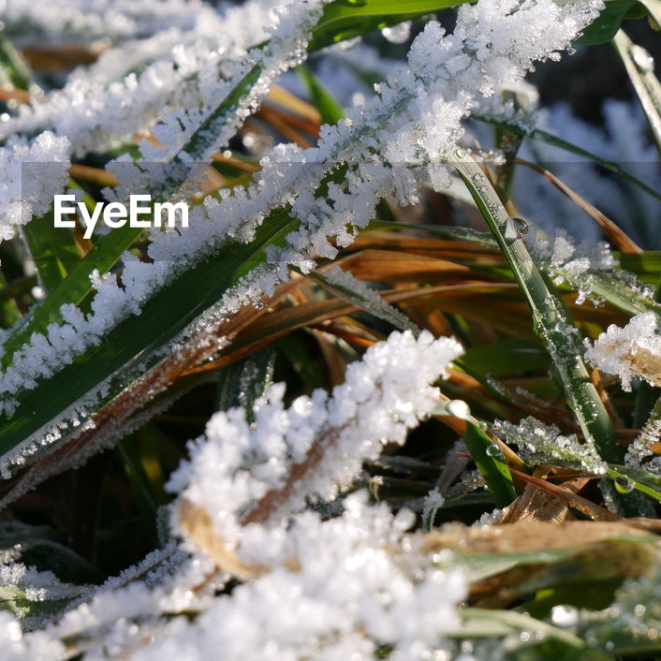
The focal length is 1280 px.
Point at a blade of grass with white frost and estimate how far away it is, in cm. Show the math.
Position in the image: (546, 317)
Endpoints: (466, 159), (617, 459)
Size in the image = sqrt((617 - 466)^2 + (459 - 159)^2) = 336 px
Physical size: about 3.3 cm
Distance = focal length * physical size / size in the image = 1280 * 3.3 / 336 = 12.6 cm
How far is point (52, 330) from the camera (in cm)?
12.8
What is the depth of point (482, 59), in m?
0.122
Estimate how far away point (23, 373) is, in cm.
12.8
